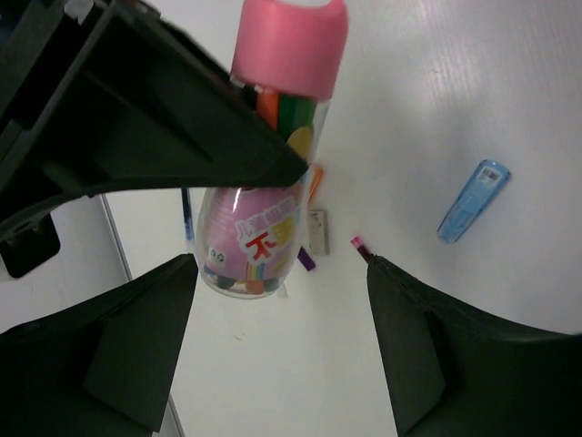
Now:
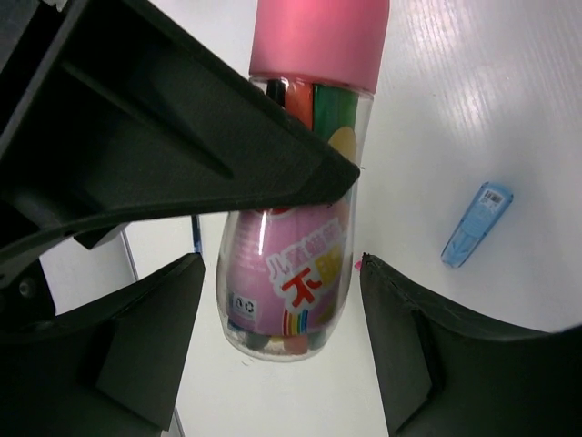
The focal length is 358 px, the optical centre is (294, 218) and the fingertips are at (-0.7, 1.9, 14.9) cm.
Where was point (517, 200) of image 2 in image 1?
[516, 177]
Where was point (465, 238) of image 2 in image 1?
[461, 214]
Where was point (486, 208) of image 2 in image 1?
[483, 184]
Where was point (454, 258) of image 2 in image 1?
[450, 233]
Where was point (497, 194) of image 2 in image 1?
[495, 171]
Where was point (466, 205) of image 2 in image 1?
[462, 182]
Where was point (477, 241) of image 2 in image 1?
[474, 217]
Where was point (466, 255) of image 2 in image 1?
[462, 230]
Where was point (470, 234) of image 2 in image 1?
[466, 210]
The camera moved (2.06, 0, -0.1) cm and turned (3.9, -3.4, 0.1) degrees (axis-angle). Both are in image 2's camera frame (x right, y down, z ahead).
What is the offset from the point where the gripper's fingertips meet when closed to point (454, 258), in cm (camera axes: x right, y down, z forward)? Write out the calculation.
In image 1: (450, 233)
Lens distortion: small
With the camera's turn undone = (450, 233) rotated by (-3.9, 3.4, -0.1) degrees = (477, 258)
Parallax in x = 477 - 454 = 23 px
Pixels from centre = 477 - 294 = 183 px
Depth = (focal length * move right - pixels from centre * move ahead) / parallax = (358 * 2.06 - 183 * (-0.1)) / 23 = (737.48 - (-18.3)) / 23 = 755.78 / 23 = 32.9 cm
Right of the camera ~ 14.8 cm
Down from the camera ~ 3.6 cm
Offset = (right, down, depth) - fingertips = (14.8, 3.6, 32.9) - (-0.7, 1.9, 14.9) = (15.5, 1.7, 18.0) cm
Would closing now pinch that exact spot? no
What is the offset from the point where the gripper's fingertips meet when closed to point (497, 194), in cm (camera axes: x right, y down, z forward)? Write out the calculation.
In image 1: (495, 171)
Lens distortion: small
With the camera's turn undone = (495, 171) rotated by (-3.9, 3.4, -0.1) degrees = (522, 194)
Parallax in x = 522 - 497 = 25 px
Pixels from centre = 522 - 294 = 228 px
Depth = (focal length * move right - pixels from centre * move ahead) / parallax = (358 * 2.06 - 228 * (-0.1)) / 25 = (737.48 - (-22.8)) / 25 = 760.28 / 25 = 30.4 cm
Right of the camera ~ 17.5 cm
Down from the camera ~ -2.1 cm
Offset = (right, down, depth) - fingertips = (17.5, -2.1, 30.4) - (-0.7, 1.9, 14.9) = (18.2, -4.0, 15.5) cm
Would closing now pinch that exact spot? no
